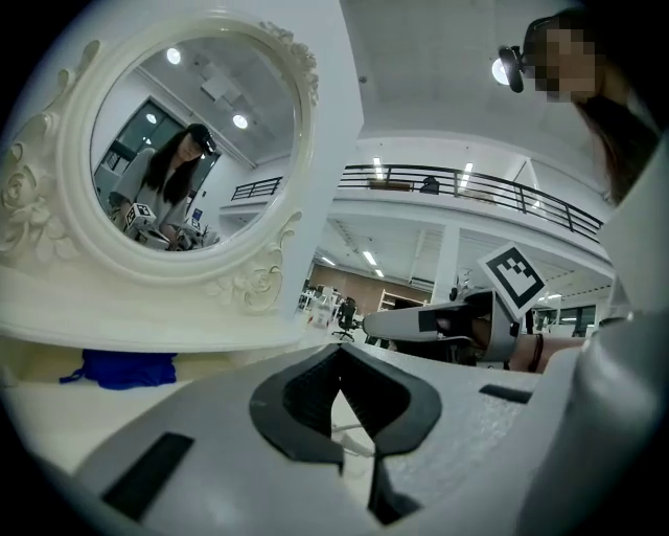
(1) Checking: how far is the spot at 393,215 from my camera right now? Tell me briefly.
Solution: From where the picture was taken, the spot at 393,215 is about 2.44 m away.
(2) Is the spot at 443,253 less than 0.8 m away from where the picture was taken? Reply YES or NO.
Solution: NO
(3) Work out how far the spot at 211,327 is from the camera's viewpoint. Tell me briefly.
Solution: Looking through the camera, the spot at 211,327 is about 0.25 m away.
(4) How far does the spot at 225,153 lie from the point of view of this shot? Tell me briefly.
Solution: From the lens, the spot at 225,153 is about 4.37 m away.
(5) What distance is the spot at 431,137 from the camera at? Tell me briefly.
Solution: The depth of the spot at 431,137 is 2.88 m.
(6) please estimate depth for the spot at 323,370
Tell me briefly.
Solution: The range from the camera to the spot at 323,370 is 0.08 m.
